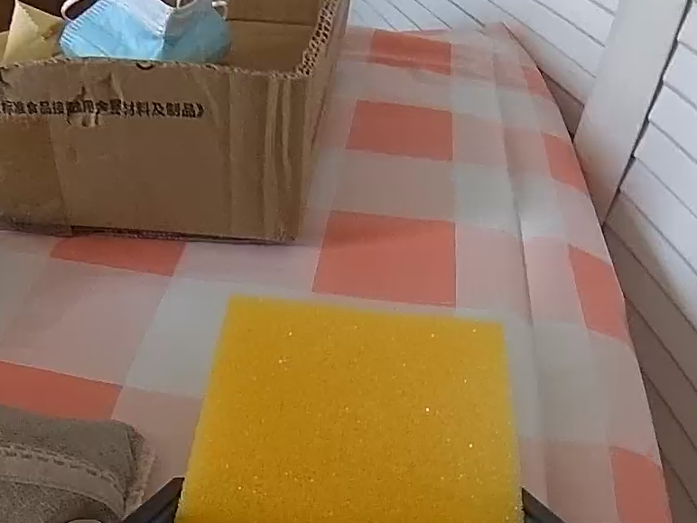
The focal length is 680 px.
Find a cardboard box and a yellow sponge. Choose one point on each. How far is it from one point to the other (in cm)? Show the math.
Cardboard box: pixel (59, 145), depth ≈ 23.4 cm
Yellow sponge: pixel (350, 520), depth ≈ 11.6 cm
Difference in the image plane ≈ 15.5 cm
Depth difference = 23.4 − 11.6 = 11.8 cm
Straight-line distance = √(difference in the image plane² + depth difference²) = √(15.5² + 11.8²) = 19.5 cm
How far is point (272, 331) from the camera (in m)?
0.141
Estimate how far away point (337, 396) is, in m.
0.132
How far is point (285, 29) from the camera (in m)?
0.420
